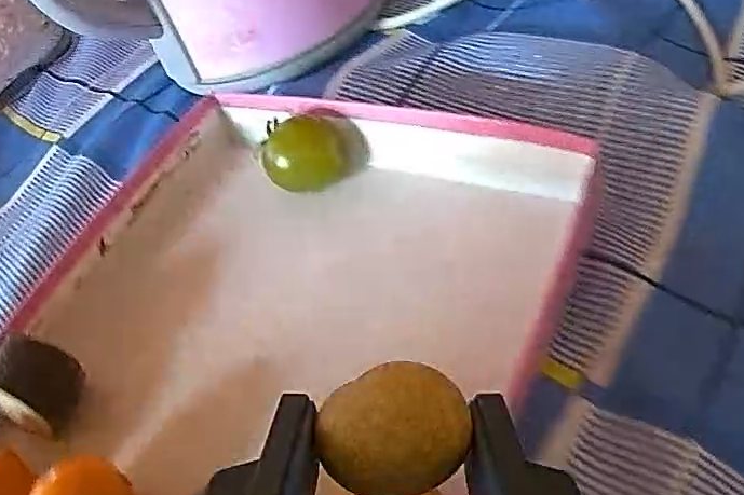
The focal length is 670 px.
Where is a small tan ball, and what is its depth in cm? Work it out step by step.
Location: (394, 429)
Endpoints: (315, 431), (472, 431)
Apparent size = 472 - 315 = 157 px
Real size ~ 2.6 cm
Depth = focal length * real size / apparent size = 670 * 2.6 / 157 = 11.1 cm
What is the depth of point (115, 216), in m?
0.269
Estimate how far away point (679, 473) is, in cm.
17.2
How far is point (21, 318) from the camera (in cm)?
23.4
